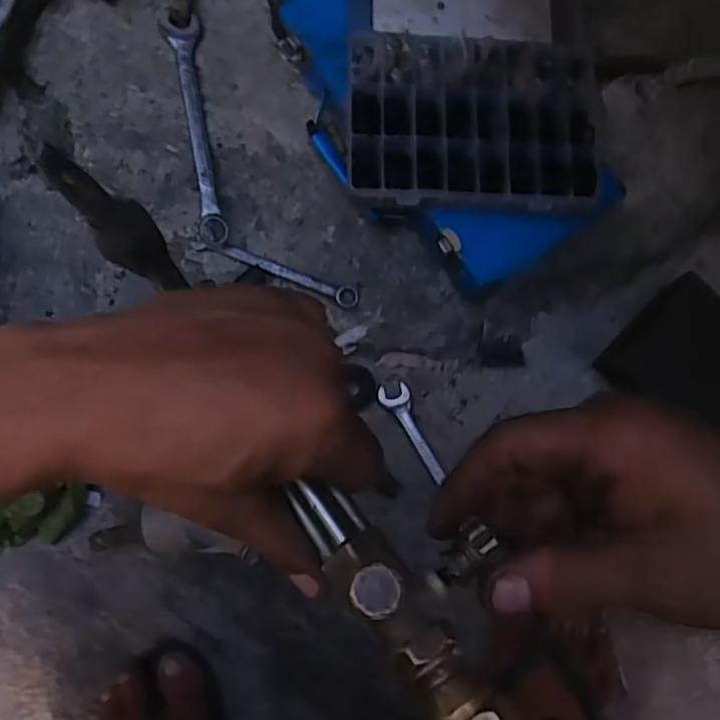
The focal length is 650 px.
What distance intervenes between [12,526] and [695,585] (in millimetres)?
525

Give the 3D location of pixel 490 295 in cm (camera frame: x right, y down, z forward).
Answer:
(11.6, -5.8, 57.7)

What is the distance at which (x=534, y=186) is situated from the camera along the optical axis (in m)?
0.509

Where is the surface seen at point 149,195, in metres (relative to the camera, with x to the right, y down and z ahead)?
(-0.192, -0.150, 0.592)

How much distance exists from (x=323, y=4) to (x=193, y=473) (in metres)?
0.474

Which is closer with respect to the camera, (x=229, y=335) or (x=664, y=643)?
(x=229, y=335)

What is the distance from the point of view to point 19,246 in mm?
584

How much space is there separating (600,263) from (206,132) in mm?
380

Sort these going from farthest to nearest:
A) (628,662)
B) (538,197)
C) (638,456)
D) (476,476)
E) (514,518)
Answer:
(628,662) → (538,197) → (514,518) → (476,476) → (638,456)

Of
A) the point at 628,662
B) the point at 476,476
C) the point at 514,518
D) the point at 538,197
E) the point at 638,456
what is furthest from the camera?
the point at 628,662

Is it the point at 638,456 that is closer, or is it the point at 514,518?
the point at 638,456

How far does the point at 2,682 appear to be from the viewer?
53.9cm

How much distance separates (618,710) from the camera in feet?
1.838

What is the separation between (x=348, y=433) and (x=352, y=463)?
15mm

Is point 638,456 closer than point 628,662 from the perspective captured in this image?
Yes

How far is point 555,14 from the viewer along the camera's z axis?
56.7cm

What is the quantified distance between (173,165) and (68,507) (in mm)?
312

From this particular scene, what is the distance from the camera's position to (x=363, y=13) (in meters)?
0.545

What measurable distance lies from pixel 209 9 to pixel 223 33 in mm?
25

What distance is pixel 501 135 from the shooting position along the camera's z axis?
50.7cm

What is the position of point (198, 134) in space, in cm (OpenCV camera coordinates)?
(-14.3, -19.9, 57.4)

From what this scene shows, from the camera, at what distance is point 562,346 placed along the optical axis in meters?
0.607

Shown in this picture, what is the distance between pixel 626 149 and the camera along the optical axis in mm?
615
